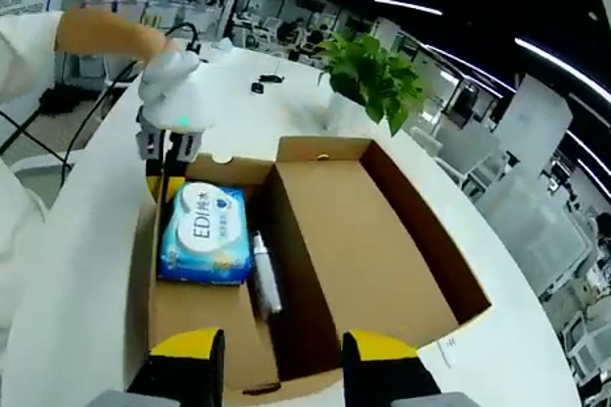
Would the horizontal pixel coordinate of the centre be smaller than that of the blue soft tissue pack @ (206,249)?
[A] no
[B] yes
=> A
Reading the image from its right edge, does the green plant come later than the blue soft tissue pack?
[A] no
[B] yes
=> A
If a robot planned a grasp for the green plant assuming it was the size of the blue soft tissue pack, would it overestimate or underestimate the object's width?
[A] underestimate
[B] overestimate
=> A
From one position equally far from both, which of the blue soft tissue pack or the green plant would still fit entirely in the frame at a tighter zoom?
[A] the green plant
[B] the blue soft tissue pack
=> B
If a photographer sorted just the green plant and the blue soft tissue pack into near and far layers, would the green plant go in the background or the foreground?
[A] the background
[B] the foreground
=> A
